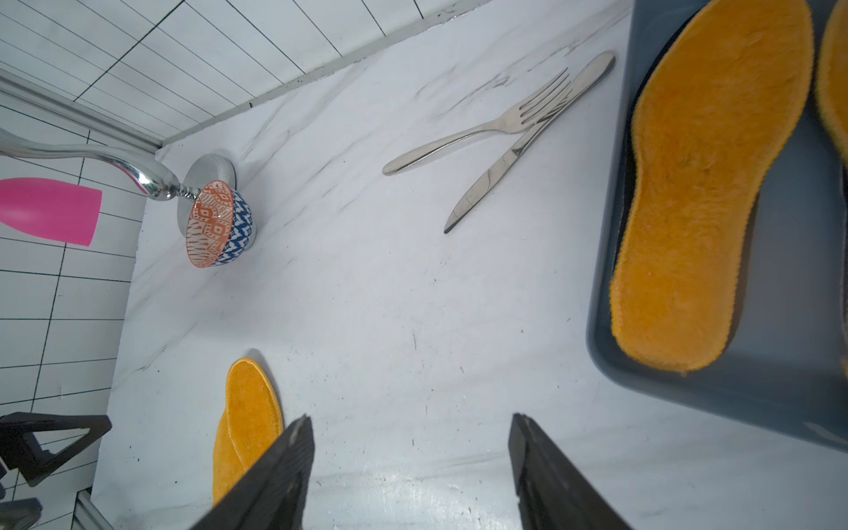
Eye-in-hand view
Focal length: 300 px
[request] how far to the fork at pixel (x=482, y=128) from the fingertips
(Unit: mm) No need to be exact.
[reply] 271 millimetres
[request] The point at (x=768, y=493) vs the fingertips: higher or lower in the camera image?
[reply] lower
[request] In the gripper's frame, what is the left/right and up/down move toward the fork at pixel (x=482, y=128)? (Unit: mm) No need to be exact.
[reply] 66 millimetres right, 70 millimetres up
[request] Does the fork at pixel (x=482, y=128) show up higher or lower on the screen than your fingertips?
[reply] higher
